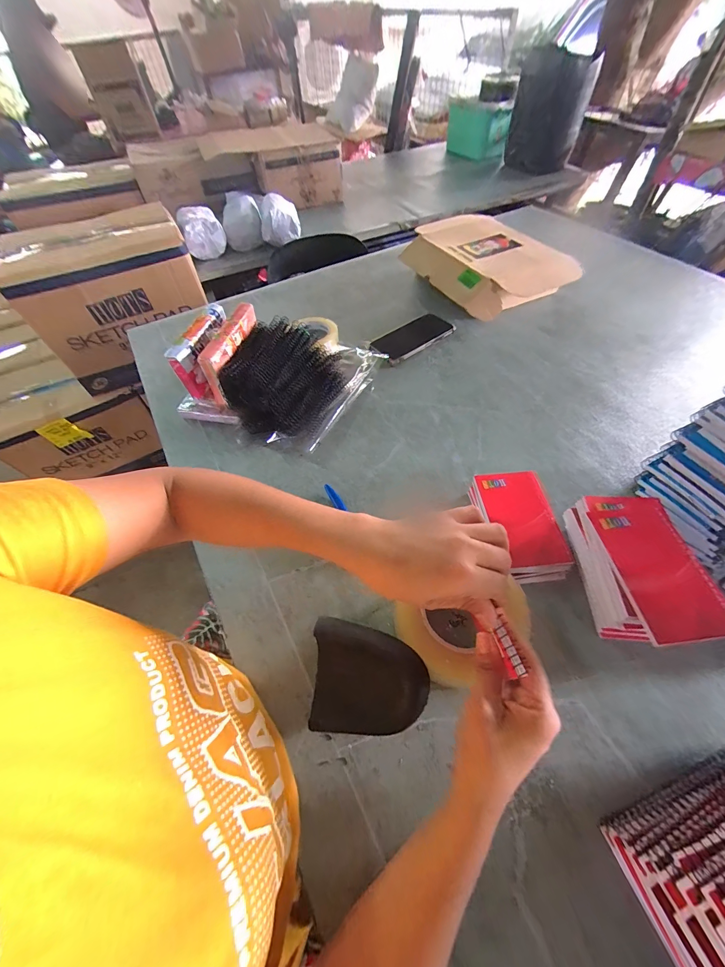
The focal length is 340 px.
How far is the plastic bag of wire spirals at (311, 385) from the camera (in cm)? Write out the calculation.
Edges: (341, 345), (266, 444)
Real size parallel to the image plane ≈ 21.2 cm
Size in pixels = sqrt((341 - 266)^2 + (444 - 345)^2) = 124 px
Depth = focal length * real size / size in pixels = 340 * 21.2 / 124 = 58.1 cm
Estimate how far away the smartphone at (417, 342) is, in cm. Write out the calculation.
Edges: (380, 354), (446, 320)
Real size parallel to the image plane ≈ 14.6 cm
Size in pixels = sqrt((446 - 380)^2 + (354 - 320)^2) = 74 px
Depth = focal length * real size / size in pixels = 340 * 14.6 / 74 = 67.1 cm
